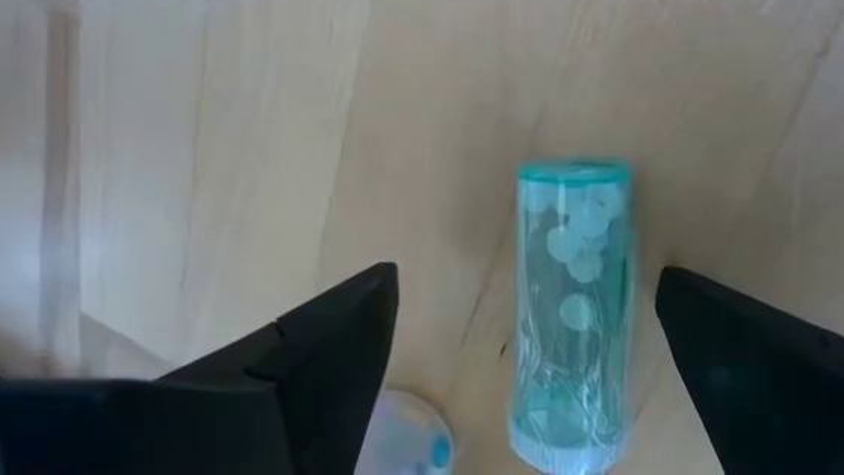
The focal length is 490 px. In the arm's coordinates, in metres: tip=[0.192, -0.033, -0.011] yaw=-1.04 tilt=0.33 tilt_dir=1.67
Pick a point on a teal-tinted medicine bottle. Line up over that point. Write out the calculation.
Teal-tinted medicine bottle: at (574, 315)
Where the gripper would land: (532, 292)
Offset right in the image ~ 0.011 m
Offset up in the image ~ 0.001 m
Image right, in the arm's axes = (cos(yaw), sin(yaw)) = (cos(-1.04), sin(-1.04)) = (0.506, -0.862)
Image up, in the arm's axes = (-sin(yaw), cos(yaw)) = (0.862, 0.506)
Move = offset right * image right + offset up * image up = 0.011 * (0.506, -0.862) + 0.001 * (0.862, 0.506) = (0.006, -0.009) m
Goal = tip + move = (0.192, -0.033) + (0.006, -0.009) = (0.198, -0.042) m
Distance to move = sqrt(0.006**2 + (-0.009)**2) = 0.011 m
Lined up already (within 0.02 m)? 0.011 < 0.02, so yes
